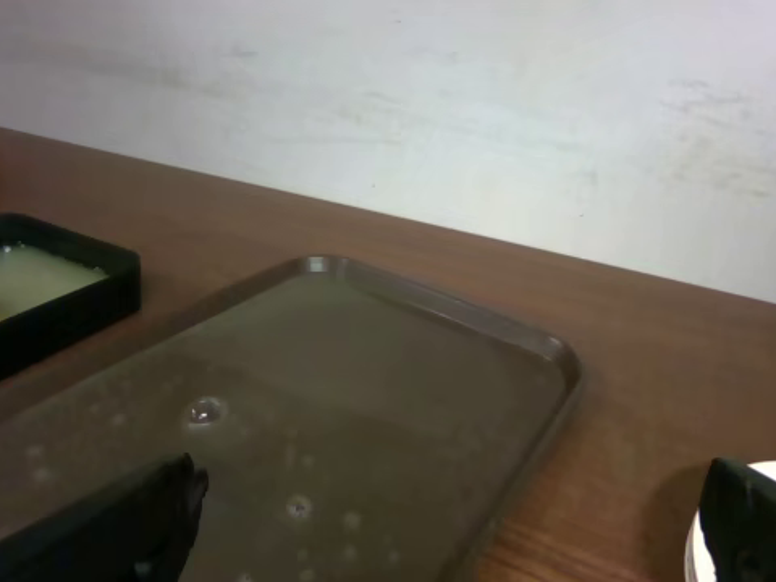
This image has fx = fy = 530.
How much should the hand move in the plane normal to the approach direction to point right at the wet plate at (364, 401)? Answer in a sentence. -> It's 2.4 inches left and 6.1 inches down.
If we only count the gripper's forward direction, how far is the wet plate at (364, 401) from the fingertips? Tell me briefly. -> 9.1 inches in the pointing direction.
